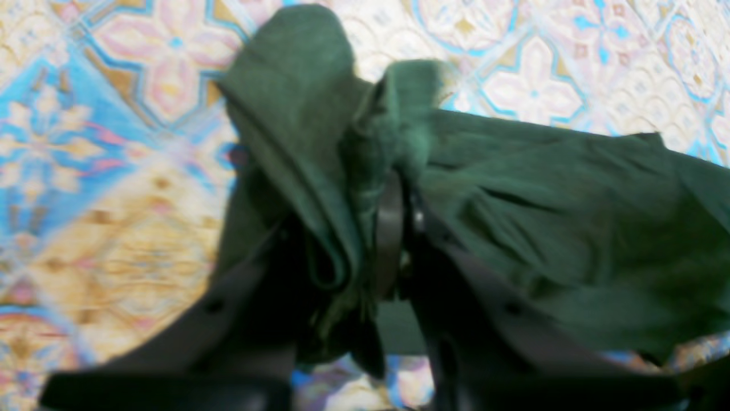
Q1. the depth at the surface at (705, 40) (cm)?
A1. 28.3 cm.

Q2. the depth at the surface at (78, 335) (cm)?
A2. 16.4 cm.

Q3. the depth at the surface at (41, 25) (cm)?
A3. 16.6 cm.

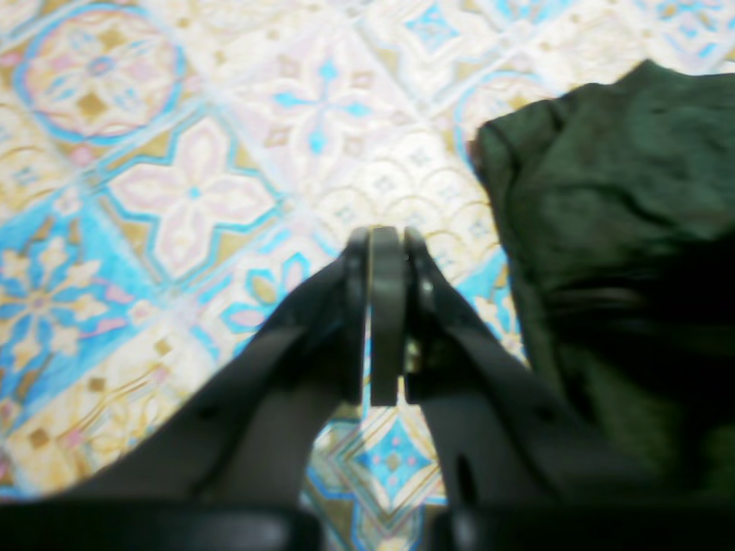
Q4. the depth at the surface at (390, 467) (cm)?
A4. 21.6 cm.

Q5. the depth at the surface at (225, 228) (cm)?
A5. 23.0 cm.

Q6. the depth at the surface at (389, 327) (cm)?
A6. 9.2 cm.

